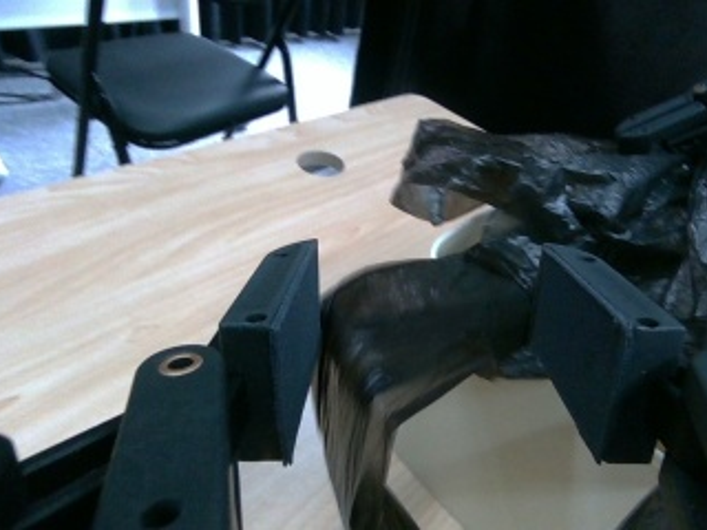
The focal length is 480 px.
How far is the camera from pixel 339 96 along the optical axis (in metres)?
2.049

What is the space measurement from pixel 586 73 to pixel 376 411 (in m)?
1.423

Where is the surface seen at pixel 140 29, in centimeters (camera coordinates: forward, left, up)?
(195.3, 84.2, 93.4)

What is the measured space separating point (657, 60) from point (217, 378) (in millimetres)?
1395

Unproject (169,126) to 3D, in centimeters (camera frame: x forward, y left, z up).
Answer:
(86.2, 32.2, 24.2)

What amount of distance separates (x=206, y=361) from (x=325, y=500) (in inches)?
8.85

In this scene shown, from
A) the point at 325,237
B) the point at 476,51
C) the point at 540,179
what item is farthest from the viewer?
the point at 476,51

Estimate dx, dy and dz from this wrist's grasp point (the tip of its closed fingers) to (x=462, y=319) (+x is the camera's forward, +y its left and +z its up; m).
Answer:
(0.026, -0.015, -0.008)

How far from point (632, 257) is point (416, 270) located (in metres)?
0.114

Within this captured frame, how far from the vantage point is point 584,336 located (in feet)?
0.273

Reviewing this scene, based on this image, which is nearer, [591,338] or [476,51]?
[591,338]

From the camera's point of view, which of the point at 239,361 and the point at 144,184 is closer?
the point at 239,361

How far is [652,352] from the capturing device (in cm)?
7.1

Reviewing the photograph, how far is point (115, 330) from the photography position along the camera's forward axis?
32.8 cm

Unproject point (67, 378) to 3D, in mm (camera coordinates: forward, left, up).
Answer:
(298, 171, -69)

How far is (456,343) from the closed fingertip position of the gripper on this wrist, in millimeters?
24

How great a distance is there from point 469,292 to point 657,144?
156mm

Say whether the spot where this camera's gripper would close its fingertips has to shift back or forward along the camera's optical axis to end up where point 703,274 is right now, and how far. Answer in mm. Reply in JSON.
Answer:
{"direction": "forward", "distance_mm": 75}

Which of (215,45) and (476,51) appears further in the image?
(476,51)

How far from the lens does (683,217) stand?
8.26 inches

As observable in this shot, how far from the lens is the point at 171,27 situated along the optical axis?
6.471ft

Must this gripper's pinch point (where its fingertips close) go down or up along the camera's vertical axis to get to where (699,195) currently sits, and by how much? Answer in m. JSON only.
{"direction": "up", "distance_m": 0.040}

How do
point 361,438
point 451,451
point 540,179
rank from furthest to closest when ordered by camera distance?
point 451,451
point 540,179
point 361,438

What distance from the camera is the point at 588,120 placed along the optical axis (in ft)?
4.233

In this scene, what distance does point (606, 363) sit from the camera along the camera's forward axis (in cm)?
7.6

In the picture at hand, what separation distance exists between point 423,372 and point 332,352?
0.024 m

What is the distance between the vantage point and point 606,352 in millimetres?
76
